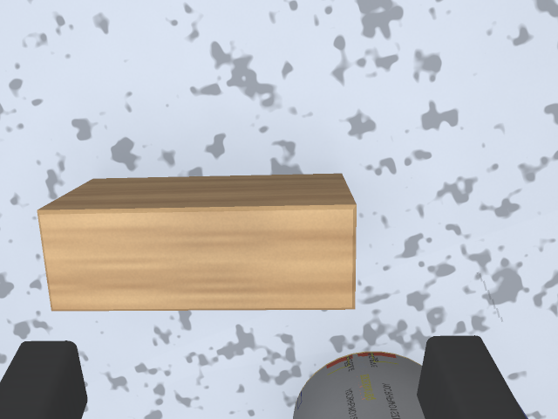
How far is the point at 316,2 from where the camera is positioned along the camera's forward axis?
0.190 metres

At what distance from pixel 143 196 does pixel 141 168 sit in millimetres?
35

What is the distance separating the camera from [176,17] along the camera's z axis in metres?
0.192

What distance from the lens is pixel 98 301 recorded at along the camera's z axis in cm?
16.7

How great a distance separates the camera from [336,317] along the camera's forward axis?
0.220 meters

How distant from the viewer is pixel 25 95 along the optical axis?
0.200 metres

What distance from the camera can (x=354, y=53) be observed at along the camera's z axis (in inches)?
7.63

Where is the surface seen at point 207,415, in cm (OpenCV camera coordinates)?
(-3.1, 9.0, 23.4)

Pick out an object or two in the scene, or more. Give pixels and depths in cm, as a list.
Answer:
- block [202, 243]: 16.1 cm

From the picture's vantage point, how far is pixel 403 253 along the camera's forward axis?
21.3 cm

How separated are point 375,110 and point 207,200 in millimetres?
74

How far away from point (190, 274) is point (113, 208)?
0.100 ft

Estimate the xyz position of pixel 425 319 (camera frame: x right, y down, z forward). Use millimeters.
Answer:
(59, 45, 220)

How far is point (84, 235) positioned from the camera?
6.34 inches

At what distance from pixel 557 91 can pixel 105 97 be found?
0.165 m
